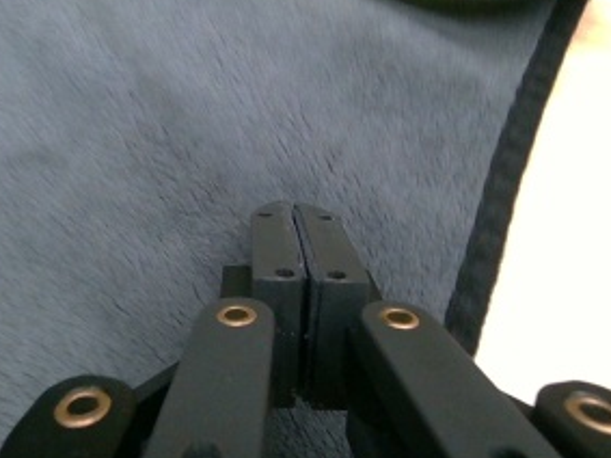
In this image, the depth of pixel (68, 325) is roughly 0.096 m.
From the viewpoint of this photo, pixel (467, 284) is 0.108 m away.
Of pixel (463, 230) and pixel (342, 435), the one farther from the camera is pixel (463, 230).
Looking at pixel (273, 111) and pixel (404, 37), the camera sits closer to pixel (273, 111).
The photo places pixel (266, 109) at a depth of 0.133 m.
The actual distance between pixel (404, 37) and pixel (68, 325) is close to 0.134 m.
